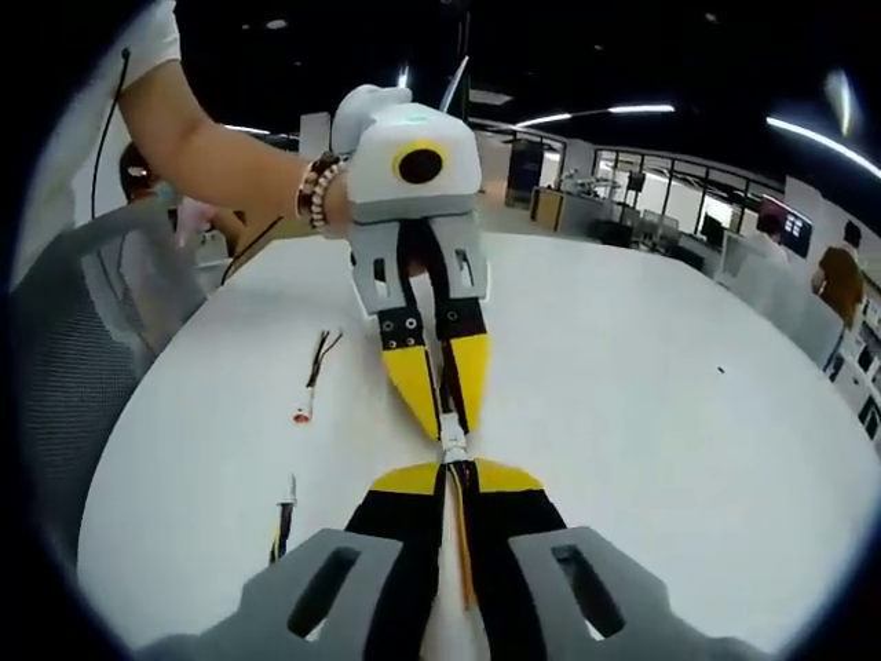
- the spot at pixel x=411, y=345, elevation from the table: 4.8 cm
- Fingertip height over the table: 1.6 cm
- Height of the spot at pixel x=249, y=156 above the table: 15.7 cm
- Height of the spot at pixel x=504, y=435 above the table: 0.0 cm
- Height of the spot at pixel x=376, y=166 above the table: 13.2 cm
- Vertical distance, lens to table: 13.0 cm
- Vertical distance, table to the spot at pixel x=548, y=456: 0.0 cm
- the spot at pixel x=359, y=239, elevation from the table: 8.8 cm
